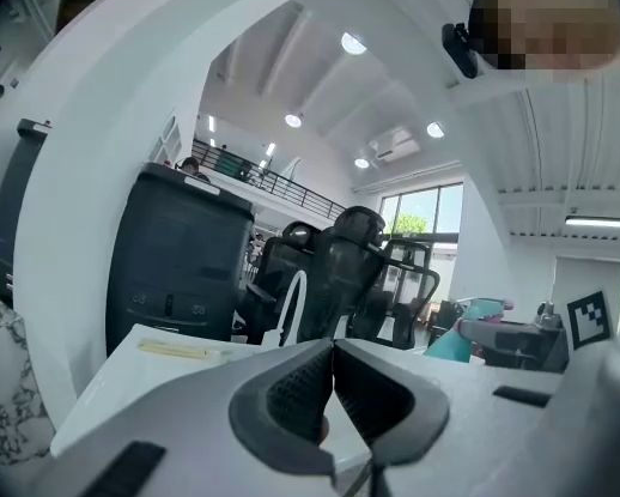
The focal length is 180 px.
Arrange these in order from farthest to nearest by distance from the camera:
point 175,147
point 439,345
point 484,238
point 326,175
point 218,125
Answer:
1. point 326,175
2. point 218,125
3. point 484,238
4. point 175,147
5. point 439,345

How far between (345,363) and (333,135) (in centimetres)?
607.8

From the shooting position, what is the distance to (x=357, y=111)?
397.6 centimetres

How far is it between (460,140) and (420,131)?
3.497 meters

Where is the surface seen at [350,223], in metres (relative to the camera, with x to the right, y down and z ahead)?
(0.178, -0.114, 0.789)

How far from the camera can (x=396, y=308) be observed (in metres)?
1.046

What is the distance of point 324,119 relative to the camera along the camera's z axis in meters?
4.498

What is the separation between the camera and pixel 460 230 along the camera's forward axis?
3.631m

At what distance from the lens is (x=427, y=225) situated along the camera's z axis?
459.1cm

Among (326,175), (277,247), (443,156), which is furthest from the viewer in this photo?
(326,175)

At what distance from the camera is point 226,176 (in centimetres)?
461.2

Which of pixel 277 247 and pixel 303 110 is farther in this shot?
pixel 303 110

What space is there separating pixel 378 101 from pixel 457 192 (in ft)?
10.509

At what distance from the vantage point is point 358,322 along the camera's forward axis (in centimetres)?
112.7

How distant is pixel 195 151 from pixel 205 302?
5448mm

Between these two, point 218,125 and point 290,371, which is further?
point 218,125

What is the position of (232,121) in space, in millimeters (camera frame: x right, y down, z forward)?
(-2234, -3572, 4368)

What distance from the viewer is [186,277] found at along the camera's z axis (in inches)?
23.83

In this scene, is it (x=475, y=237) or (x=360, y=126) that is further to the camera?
(x=360, y=126)

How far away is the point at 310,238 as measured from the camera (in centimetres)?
119.5

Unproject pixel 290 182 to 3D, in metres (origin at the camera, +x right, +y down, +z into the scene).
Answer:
(-0.645, -2.095, 5.581)

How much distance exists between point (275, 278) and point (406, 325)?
91.6 centimetres

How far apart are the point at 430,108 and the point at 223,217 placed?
171.8 cm
